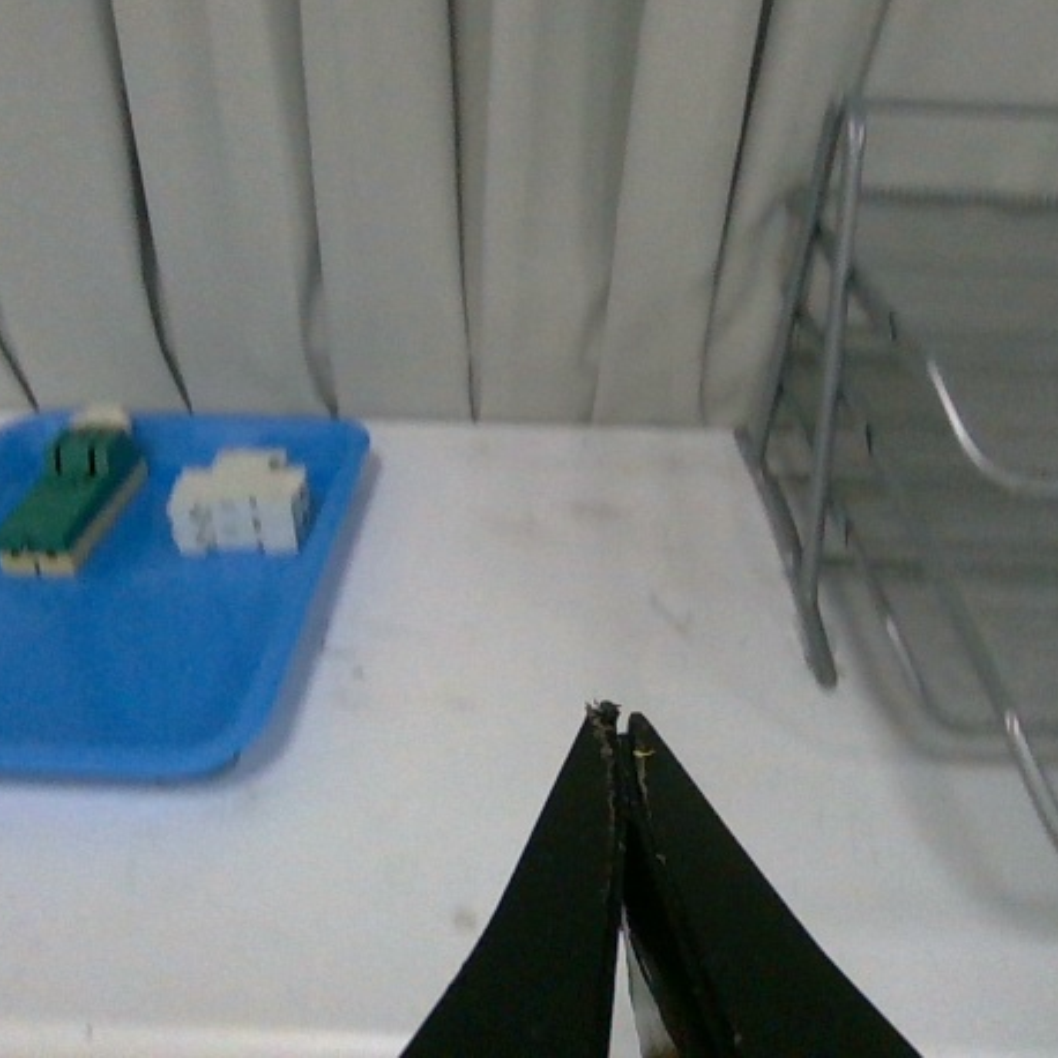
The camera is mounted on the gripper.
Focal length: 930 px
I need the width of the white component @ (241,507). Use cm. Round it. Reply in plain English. The true width of the white component @ (241,507) is 8 cm.
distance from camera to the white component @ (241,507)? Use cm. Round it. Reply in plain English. From the lens, the white component @ (241,507) is about 57 cm away.
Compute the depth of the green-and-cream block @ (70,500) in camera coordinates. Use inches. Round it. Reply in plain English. In camera coordinates, the green-and-cream block @ (70,500) has a depth of 23 in.
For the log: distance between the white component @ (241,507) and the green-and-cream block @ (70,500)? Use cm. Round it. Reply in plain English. The distance separating the white component @ (241,507) and the green-and-cream block @ (70,500) is roughly 11 cm.
